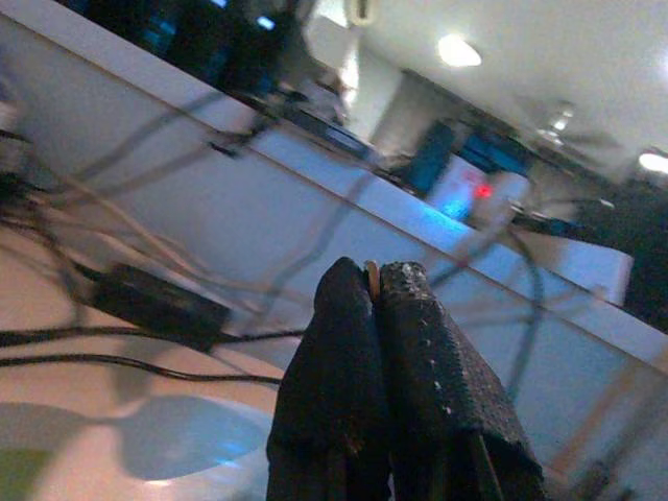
farther target (the spot at (591,455), the spot at (114,339))	The spot at (591,455).
the spot at (360,195) observed depth	419 mm.
the spot at (90,62) / the spot at (360,195) distance	308 mm.
the spot at (90,62) depth from viewpoint	429 mm.
